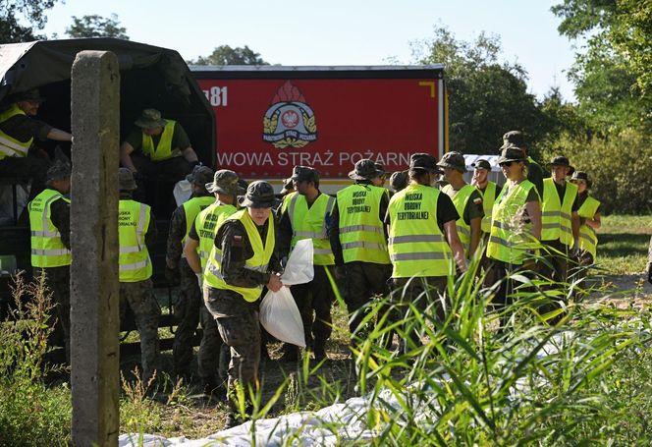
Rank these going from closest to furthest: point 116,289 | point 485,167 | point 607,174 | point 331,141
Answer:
point 116,289 → point 485,167 → point 331,141 → point 607,174

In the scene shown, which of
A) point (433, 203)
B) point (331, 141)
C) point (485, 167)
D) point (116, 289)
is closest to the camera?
point (116, 289)

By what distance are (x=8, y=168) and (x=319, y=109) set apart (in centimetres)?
850

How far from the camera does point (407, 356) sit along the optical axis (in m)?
3.92

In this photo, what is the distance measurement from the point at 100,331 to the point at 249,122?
12900 millimetres

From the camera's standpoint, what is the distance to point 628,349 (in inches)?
200

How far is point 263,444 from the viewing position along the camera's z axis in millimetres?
4938

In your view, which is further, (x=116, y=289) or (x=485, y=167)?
(x=485, y=167)

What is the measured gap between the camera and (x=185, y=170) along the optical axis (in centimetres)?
1038

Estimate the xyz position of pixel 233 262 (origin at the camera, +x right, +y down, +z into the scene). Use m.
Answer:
(-0.60, 0.25, 6.97)

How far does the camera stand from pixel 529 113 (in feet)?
123

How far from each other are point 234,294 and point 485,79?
3251 cm

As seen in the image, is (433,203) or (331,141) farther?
(331,141)

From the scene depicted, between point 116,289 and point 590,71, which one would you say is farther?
point 590,71

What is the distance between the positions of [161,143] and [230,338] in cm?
384

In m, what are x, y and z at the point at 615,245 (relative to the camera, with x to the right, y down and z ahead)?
(6.56, 0.49, 24.34)

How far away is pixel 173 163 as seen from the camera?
1049 centimetres

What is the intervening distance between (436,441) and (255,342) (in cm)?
343

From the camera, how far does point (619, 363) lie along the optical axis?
16.1 feet

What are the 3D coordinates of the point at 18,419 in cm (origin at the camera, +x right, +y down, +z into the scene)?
(-168, 107, 588)

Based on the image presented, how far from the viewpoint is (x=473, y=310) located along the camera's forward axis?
3.93 metres

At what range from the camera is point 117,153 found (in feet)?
15.1

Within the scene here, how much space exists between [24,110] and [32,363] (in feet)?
12.1
